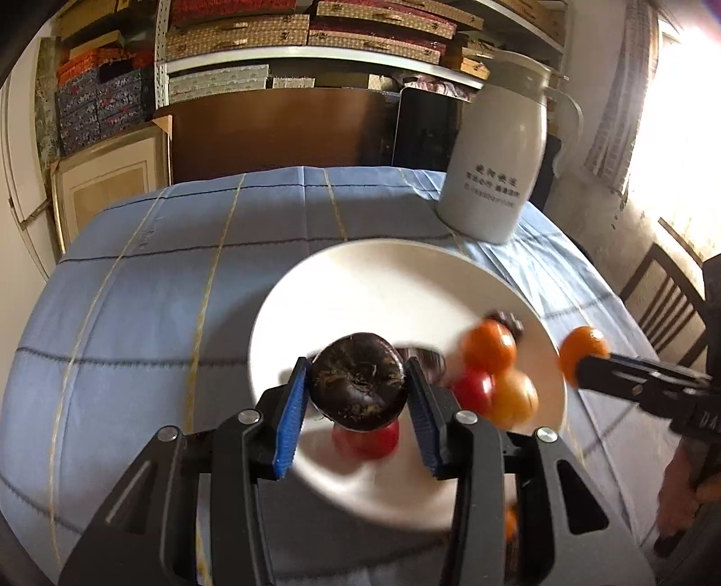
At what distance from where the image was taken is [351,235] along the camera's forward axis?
0.356 metres

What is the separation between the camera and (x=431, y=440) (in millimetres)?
73

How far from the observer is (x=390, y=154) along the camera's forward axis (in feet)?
3.477

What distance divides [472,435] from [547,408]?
0.557 ft

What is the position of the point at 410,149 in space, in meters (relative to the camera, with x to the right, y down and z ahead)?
(0.223, -0.611, 1.020)

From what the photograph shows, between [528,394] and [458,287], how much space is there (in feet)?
0.469

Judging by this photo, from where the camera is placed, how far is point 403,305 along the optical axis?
0.263m

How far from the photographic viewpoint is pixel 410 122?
94.1 centimetres

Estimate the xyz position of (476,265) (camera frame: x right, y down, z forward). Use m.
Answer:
(0.130, -0.034, 0.278)

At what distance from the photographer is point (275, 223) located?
35.6 cm

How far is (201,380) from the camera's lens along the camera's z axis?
0.188m

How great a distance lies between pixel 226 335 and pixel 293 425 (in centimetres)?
16.5

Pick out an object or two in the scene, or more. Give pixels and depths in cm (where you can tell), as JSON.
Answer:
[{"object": "dark brown round fruit", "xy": [358, 383], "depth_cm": 10.6}, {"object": "white plate", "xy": [360, 280], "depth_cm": 27.0}, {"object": "chair", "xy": [666, 307]}, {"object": "blue checked tablecloth", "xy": [149, 293], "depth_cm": 23.9}, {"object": "tall white jug", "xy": [493, 166], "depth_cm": 31.5}]

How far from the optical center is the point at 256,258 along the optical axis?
30.0 centimetres

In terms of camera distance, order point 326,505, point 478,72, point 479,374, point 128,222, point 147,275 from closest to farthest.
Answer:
point 326,505 → point 479,374 → point 147,275 → point 128,222 → point 478,72

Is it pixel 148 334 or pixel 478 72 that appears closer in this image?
pixel 148 334

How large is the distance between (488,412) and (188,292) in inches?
11.43

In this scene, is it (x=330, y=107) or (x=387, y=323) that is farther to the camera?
(x=330, y=107)
